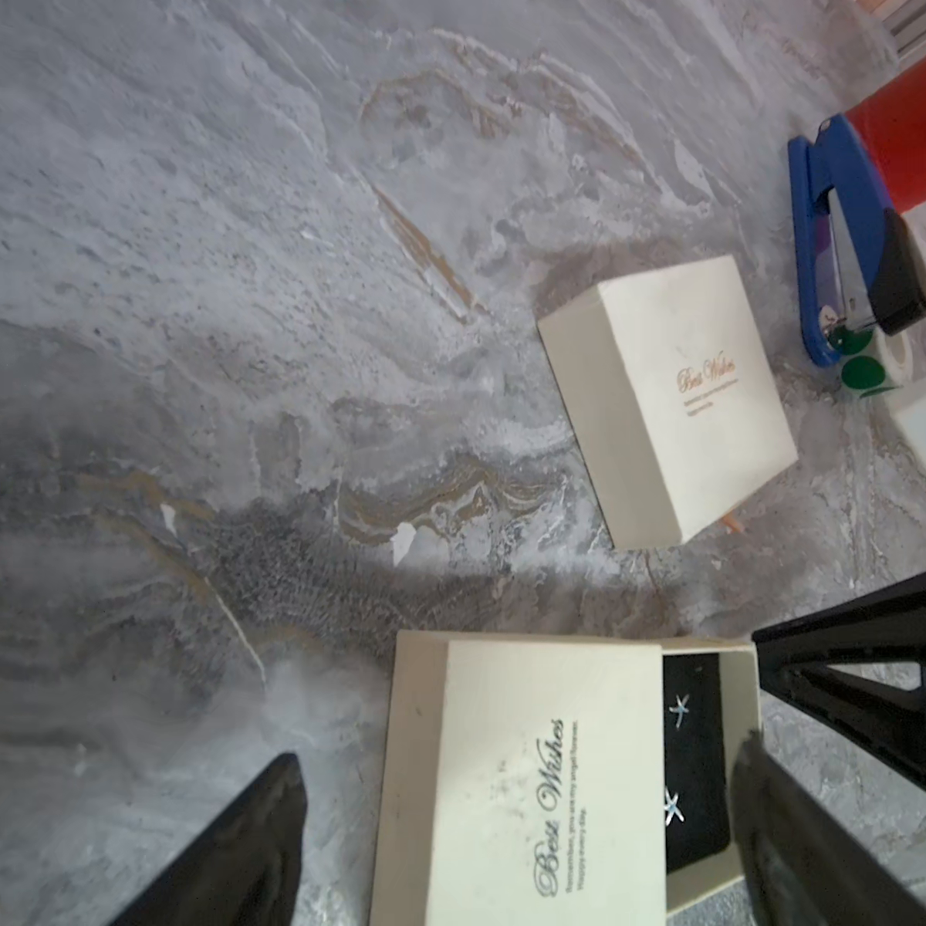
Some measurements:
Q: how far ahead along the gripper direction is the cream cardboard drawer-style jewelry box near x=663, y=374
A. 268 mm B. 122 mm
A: B.
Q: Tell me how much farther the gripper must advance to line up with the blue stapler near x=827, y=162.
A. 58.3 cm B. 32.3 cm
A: B.
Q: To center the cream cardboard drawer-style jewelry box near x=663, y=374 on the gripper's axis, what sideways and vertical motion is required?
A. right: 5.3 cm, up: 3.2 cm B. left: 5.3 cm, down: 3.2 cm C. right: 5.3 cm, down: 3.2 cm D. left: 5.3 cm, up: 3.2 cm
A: A.
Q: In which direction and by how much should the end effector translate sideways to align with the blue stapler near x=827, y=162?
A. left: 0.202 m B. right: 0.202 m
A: B.
